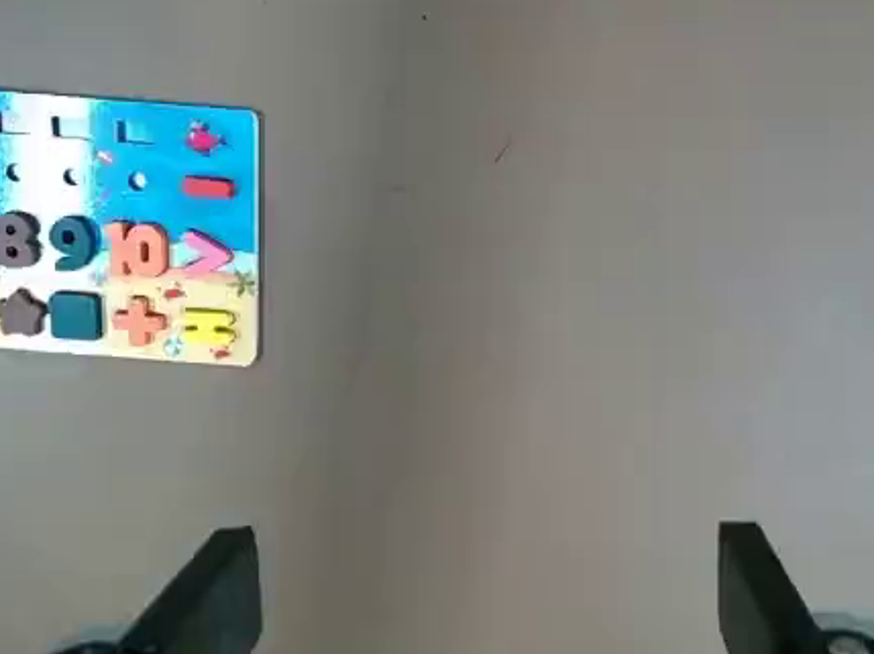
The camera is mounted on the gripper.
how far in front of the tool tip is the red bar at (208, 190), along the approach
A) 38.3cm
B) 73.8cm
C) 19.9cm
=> A)
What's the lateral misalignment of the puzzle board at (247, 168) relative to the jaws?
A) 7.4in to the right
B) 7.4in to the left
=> B)
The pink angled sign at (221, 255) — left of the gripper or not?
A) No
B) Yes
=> B)
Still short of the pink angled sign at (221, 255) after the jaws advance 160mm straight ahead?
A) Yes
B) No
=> A)
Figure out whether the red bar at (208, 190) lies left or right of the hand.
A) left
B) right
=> A)
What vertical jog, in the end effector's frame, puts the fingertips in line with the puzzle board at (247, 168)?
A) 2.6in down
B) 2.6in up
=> B)
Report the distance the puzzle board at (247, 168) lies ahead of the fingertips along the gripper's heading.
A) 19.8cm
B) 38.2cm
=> B)
